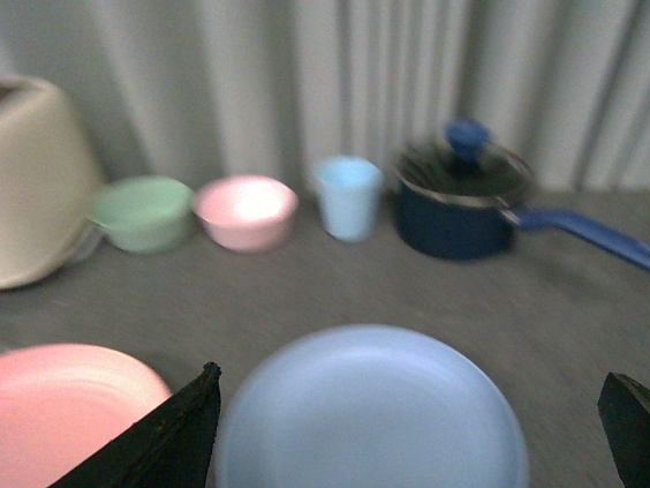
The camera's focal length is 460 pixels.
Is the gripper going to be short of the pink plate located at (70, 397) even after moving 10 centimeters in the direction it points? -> yes
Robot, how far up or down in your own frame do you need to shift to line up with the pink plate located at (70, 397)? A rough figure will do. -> 20 centimeters down in the wrist view.
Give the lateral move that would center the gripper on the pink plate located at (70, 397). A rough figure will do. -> Probably 26 centimeters to the left.
